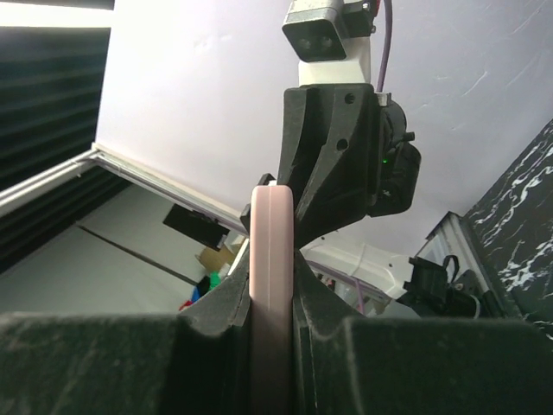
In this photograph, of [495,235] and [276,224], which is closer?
[276,224]

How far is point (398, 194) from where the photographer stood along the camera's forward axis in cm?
36.0

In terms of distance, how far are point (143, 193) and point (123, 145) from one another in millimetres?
3085

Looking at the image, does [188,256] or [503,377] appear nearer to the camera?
[503,377]

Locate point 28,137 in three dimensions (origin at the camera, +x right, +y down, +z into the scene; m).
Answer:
(-1.695, -0.503, 2.280)

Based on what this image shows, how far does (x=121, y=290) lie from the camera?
9.508ft

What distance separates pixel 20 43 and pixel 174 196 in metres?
1.846

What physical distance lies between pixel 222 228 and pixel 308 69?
855 millimetres

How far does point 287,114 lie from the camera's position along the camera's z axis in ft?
0.861

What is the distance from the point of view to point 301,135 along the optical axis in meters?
0.253

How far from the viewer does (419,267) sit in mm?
560

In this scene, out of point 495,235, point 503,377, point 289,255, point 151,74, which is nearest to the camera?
point 503,377

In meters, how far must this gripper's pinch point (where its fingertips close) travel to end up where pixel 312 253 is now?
0.430

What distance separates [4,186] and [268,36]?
94.62 inches

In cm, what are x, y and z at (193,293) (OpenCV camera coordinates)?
(-74.9, 74.4, 305.3)

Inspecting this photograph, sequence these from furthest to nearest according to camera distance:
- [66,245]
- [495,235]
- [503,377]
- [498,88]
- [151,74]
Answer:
1. [66,245]
2. [151,74]
3. [498,88]
4. [495,235]
5. [503,377]

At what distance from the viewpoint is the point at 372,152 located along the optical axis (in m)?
0.260

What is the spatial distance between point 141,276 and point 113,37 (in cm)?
261.2

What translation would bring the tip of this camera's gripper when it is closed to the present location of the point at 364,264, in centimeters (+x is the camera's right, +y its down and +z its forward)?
(14.6, 7.0, 41.2)

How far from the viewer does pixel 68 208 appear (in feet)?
10.040

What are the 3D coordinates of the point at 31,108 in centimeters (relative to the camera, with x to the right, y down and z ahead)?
(-161.7, -67.4, 220.5)

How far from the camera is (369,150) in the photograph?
0.821 ft

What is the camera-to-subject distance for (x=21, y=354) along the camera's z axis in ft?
0.104

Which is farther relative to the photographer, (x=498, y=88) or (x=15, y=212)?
(x=15, y=212)

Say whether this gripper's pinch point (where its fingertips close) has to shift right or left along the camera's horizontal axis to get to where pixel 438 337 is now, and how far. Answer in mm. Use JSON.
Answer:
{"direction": "right", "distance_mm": 17}

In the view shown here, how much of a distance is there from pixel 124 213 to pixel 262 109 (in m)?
3.137

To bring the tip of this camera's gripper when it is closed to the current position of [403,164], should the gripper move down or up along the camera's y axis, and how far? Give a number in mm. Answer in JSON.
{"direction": "up", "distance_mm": 70}
